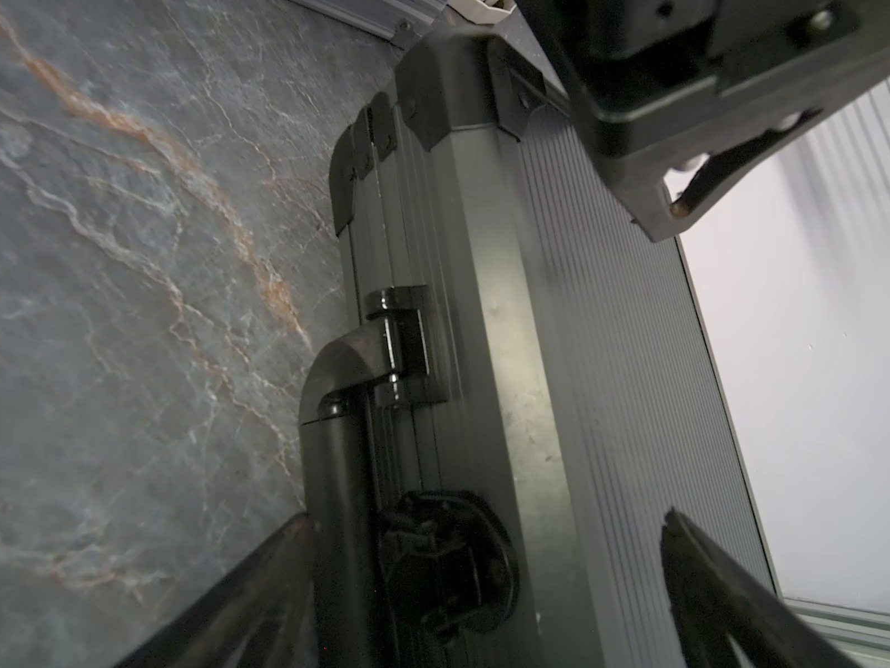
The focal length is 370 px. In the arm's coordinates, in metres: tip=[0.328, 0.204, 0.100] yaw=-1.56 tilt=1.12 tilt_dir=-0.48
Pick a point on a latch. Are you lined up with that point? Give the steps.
Latch: at (445, 565)
Spot straight below the gripper: (476, 539)
Offset right in the image ≈ -0.002 m
Offset up in the image ≈ -0.006 m
Image right, in the arm's axes = (cos(yaw), sin(yaw)) = (cos(-1.56), sin(-1.56)) = (0.011, -1.000)
Image up, in the arm's axes = (-sin(yaw), cos(yaw)) = (1.000, 0.011)
Move = offset right × image right + offset up × image up = -0.002 × (0.011, -1.000) + (-0.006) × (1.000, 0.011) = (-0.006, 0.002) m
New position = tip + move = (0.328, 0.204) + (-0.006, 0.002) = (0.322, 0.206) m
Length of the move = √((-0.006)² + 0.002²) = 0.006 m
Lined up (within 0.02 m)? 0.006 < 0.02, so yes
